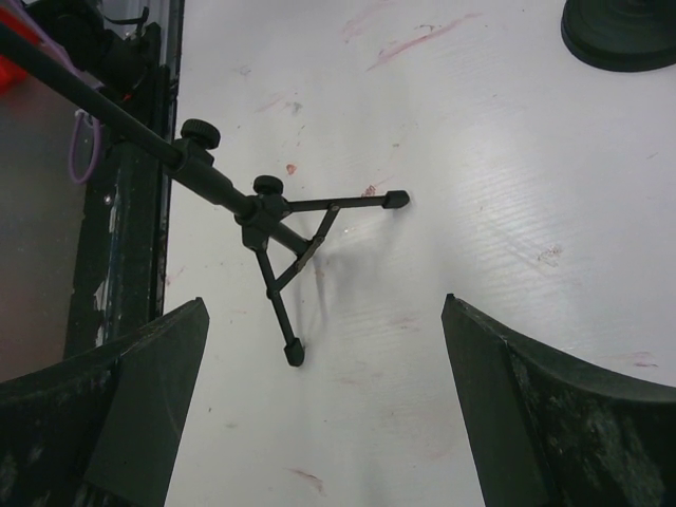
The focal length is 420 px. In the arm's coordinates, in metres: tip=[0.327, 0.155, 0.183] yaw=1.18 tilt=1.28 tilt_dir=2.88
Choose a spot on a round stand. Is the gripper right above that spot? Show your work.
Round stand: at (623, 36)
Spot straight below the gripper: (427, 364)
Offset right in the image ≈ 0.168 m
Offset up in the image ≈ 0.220 m
Image right, in the arm's axes = (cos(yaw), sin(yaw)) = (cos(1.18), sin(1.18)) = (0.381, 0.925)
Image up, in the arm's axes = (-sin(yaw), cos(yaw)) = (-0.925, 0.381)
Move = offset right × image right + offset up × image up = 0.168 × (0.381, 0.925) + 0.220 × (-0.925, 0.381) = (-0.139, 0.239) m
Goal = tip + move = (0.327, 0.155) + (-0.139, 0.239) = (0.188, 0.394) m
Length of the move = √((-0.139)² + 0.239²) = 0.276 m
Lined up (within 0.02 m)? 0.276 ≥ 0.02, so no
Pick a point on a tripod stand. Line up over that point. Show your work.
Tripod stand: at (259, 213)
Spot straight below the gripper: (427, 364)
Offset right in the image ≈ -0.083 m
Offset up in the image ≈ 0.091 m
Image right, in the arm's axes = (cos(yaw), sin(yaw)) = (cos(1.18), sin(1.18)) = (0.381, 0.925)
Image up, in the arm's axes = (-sin(yaw), cos(yaw)) = (-0.925, 0.381)
Move = offset right × image right + offset up × image up = -0.083 × (0.381, 0.925) + 0.091 × (-0.925, 0.381) = (-0.116, -0.042) m
Goal = tip + move = (0.327, 0.155) + (-0.116, -0.042) = (0.211, 0.113) m
Length of the move = √((-0.116)² + (-0.042)²) = 0.123 m
Lined up before the move (within 0.02 m)? 0.123 ≥ 0.02, so no
